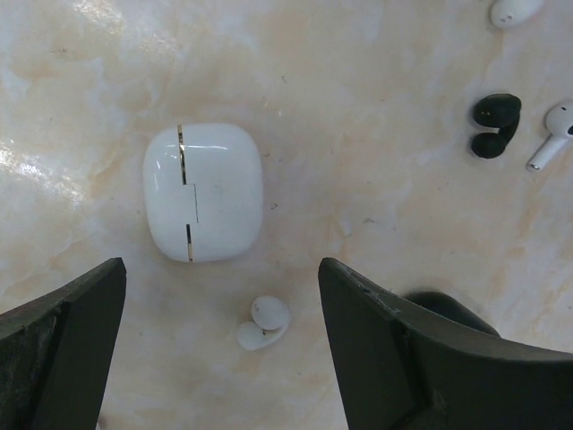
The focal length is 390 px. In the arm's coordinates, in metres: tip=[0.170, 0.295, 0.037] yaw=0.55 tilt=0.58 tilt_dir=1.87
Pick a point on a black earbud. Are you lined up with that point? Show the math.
Black earbud: at (496, 109)
Where the gripper would land: (217, 259)
Gap right in the picture ≈ 0.118 m
Gap up in the picture ≈ 0.060 m
Picture right, in the arm's axes = (cos(yaw), sin(yaw)) = (cos(0.55), sin(0.55)) = (0.853, 0.523)
Picture up, in the arm's axes = (-sin(yaw), cos(yaw)) = (-0.523, 0.853)
Move = gap right * picture right + gap up * picture up = 0.118 * (0.853, 0.523) + 0.060 * (-0.523, 0.853) = (0.069, 0.113) m
Target = tip + move = (0.170, 0.295) + (0.069, 0.113) = (0.239, 0.408) m
Length of the move = sqrt(0.069^2 + 0.113^2) = 0.132 m
Lined up (within 0.02 m)? 0.132 >= 0.02, so no
